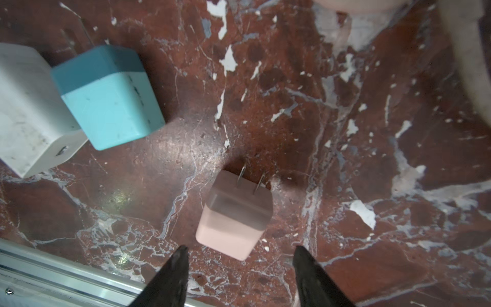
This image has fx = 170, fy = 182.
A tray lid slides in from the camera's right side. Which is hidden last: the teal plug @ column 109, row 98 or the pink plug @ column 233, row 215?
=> The teal plug.
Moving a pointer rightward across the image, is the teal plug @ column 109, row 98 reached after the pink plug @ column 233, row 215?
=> No.
